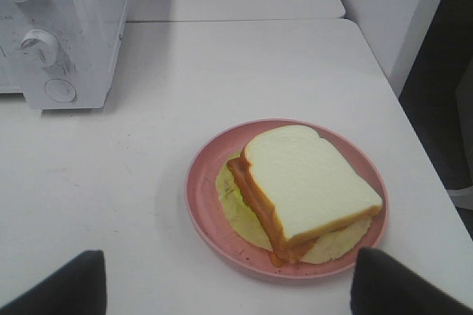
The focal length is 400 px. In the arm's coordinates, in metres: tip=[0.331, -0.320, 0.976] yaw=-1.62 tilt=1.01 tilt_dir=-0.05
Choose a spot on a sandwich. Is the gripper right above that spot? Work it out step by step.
Sandwich: pixel (302, 190)
Going straight down, the gripper lands: below the picture
Gap right in the picture ≈ 0.078 m
Gap up in the picture ≈ 0.171 m
Picture right, in the arm's axes = (cos(yaw), sin(yaw)) = (cos(-1.62), sin(-1.62)) = (-0.049, -0.999)
Picture up, in the arm's axes = (-sin(yaw), cos(yaw)) = (0.999, -0.049)
Move = gap right × picture right + gap up × picture up = 0.078 × (-0.049, -0.999) + 0.171 × (0.999, -0.049) = (0.167, -0.086) m
New position = tip + move = (0.331, -0.320) + (0.167, -0.086) = (0.498, -0.406) m
Length of the move = √(0.167² + (-0.086)²) = 0.188 m
Lined up (within 0.02 m)? 0.188 ≥ 0.02, so no
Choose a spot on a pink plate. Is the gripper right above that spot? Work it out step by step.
Pink plate: pixel (202, 198)
Going straight down, the gripper lands: below the picture
Gap right in the picture ≈ -0.021 m
Gap up in the picture ≈ 0.188 m
Picture right, in the arm's axes = (cos(yaw), sin(yaw)) = (cos(-1.62), sin(-1.62)) = (-0.049, -0.999)
Picture up, in the arm's axes = (-sin(yaw), cos(yaw)) = (0.999, -0.049)
Move = gap right × picture right + gap up × picture up = -0.021 × (-0.049, -0.999) + 0.188 × (0.999, -0.049) = (0.189, 0.012) m
New position = tip + move = (0.331, -0.320) + (0.189, 0.012) = (0.520, -0.308) m
Length of the move = √(0.189² + 0.012²) = 0.189 m
Lined up (within 0.02 m)? 0.189 ≥ 0.02, so no
